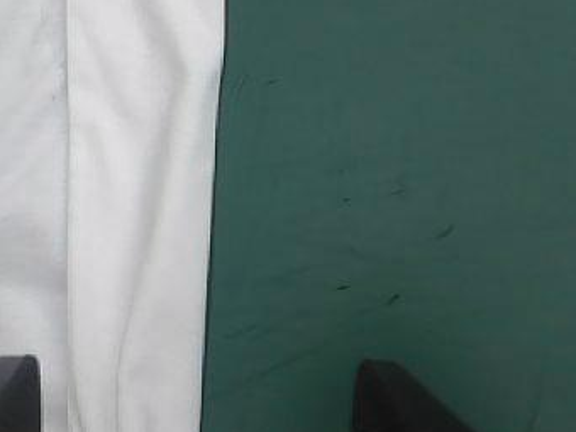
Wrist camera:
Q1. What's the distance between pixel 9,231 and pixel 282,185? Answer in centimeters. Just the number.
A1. 11.8

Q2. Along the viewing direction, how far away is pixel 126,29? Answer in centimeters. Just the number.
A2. 34.7

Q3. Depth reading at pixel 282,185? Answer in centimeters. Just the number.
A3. 33.7

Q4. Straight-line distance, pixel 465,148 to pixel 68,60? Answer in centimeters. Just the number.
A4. 16.8

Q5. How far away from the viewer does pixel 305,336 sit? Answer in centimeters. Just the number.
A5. 32.8

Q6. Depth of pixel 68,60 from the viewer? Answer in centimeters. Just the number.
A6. 35.3

